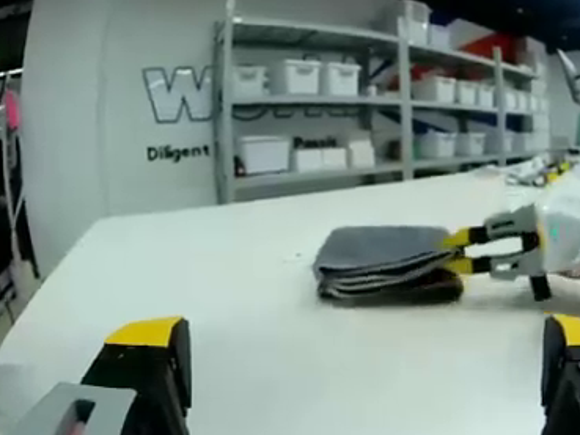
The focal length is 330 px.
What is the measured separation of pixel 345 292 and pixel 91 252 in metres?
0.575

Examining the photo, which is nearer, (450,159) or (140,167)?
(140,167)

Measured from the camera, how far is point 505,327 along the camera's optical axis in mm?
289

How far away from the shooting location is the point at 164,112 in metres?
2.423

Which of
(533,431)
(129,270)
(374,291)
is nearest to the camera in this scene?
(533,431)

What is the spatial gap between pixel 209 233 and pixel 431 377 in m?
0.633

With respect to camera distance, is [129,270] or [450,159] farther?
[450,159]

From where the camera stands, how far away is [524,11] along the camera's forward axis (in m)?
3.035

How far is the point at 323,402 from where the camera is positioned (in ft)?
0.792

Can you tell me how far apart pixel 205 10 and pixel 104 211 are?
1.819 metres

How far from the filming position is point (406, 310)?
0.371 metres

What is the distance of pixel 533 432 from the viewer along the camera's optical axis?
14.9 centimetres

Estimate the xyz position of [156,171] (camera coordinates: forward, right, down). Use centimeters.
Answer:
(248.9, -107.5, -32.5)

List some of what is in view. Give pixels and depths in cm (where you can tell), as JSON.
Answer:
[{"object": "shelving rack", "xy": [373, 106]}, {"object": "folded grey towel", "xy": [382, 263], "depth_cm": 40.3}, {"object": "white table", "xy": [324, 382], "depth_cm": 26.7}]

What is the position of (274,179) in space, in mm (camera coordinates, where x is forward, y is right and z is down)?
(2434, -117, -273)

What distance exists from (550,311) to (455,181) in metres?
1.140

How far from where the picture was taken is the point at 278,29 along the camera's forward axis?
7.097ft

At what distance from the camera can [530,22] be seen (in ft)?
10.775
